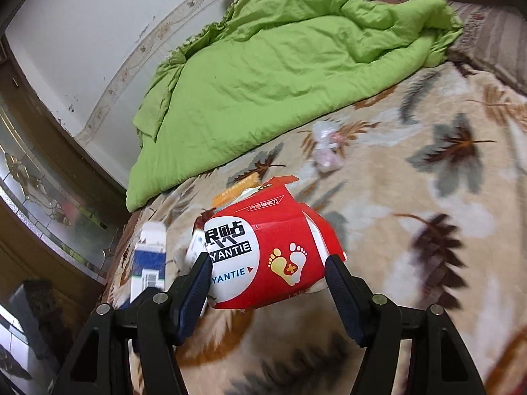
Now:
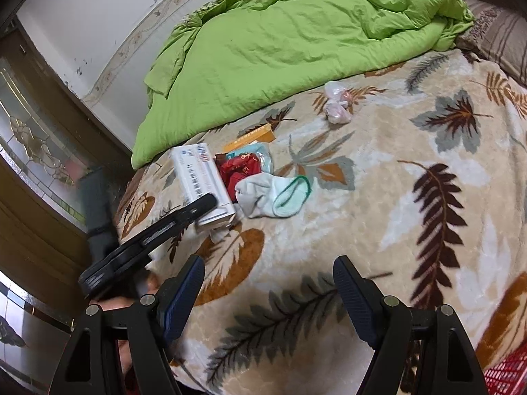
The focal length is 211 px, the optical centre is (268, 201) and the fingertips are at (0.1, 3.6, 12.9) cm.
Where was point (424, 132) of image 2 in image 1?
[422, 175]
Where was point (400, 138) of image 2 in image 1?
[396, 185]
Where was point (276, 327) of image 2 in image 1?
out of view
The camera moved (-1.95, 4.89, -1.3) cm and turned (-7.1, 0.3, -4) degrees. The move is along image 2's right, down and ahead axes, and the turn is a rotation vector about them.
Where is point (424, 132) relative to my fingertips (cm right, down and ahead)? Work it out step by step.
In image 1: (422, 175)
Lens distortion: too large to triangulate
Depth by eye ≈ 21.7 cm
Right of the camera ≈ 21.1 cm
Down from the camera ≈ -9.4 cm
Offset = (right, down, depth) - fingertips = (21.1, -9.4, 21.7) - (0.1, 3.6, 12.9) = (21.0, -13.0, 8.8) cm
Between the fingers? no
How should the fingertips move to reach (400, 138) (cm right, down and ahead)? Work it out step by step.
In image 1: (396, 185)
Lens distortion: too large to triangulate
Depth by eye ≈ 23.3 cm
Right of the camera ≈ 17.7 cm
Down from the camera ≈ -8.5 cm
Offset = (right, down, depth) - fingertips = (17.7, -8.5, 23.3) - (0.1, 3.6, 12.9) = (17.6, -12.1, 10.4) cm
Between the fingers? no
